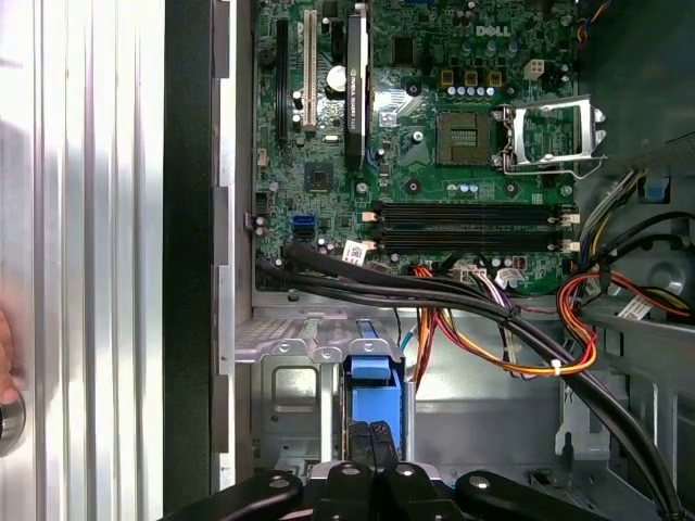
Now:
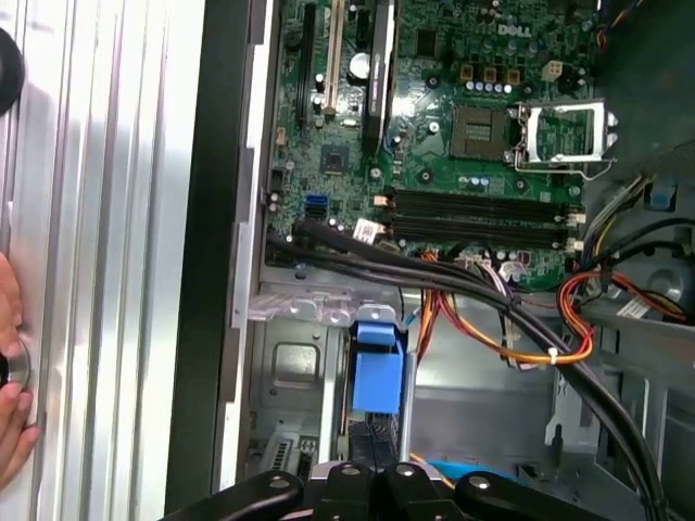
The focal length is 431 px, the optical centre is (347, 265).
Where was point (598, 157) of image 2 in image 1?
[588, 155]
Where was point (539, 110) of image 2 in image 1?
[523, 110]
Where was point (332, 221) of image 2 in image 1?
[321, 241]
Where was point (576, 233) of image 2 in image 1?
[571, 234]
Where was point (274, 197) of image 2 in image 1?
[259, 220]
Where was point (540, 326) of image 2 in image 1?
[540, 336]
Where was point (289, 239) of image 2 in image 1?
[278, 262]
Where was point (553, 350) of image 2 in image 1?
[556, 361]
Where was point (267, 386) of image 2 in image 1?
[269, 413]
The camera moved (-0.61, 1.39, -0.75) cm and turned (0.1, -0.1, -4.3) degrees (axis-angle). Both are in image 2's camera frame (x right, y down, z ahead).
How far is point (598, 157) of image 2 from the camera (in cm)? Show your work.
In image 1: (588, 155)
Lens distortion: small
Corrected for the turn = (588, 155) rotated by (-0.1, 0.1, 4.3) degrees = (596, 174)
Disparity in y = 174 - 157 = 17 px
Pixels from centre = 174 - 265 = -91 px
Depth = (focal length · move down - pixels from centre · move ahead) / disparity = (431 · 1.39 - (-91) · (-0.75)) / 17 = (599.09 - 68.25) / 17 = 530.84 / 17 = 31.2 cm
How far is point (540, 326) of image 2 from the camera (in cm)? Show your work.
In image 1: (540, 336)
Lens distortion: small
Corrected for the turn = (540, 336) rotated by (-0.1, 0.1, 4.3) degrees = (535, 351)
Disparity in y = 351 - 326 = 25 px
Pixels from centre = 351 - 265 = 86 px
Depth = (focal length · move down - pixels from centre · move ahead) / disparity = (431 · 1.39 - 86 · (-0.75)) / 25 = (599.09 - (-64.5)) / 25 = 663.59 / 25 = 26.5 cm
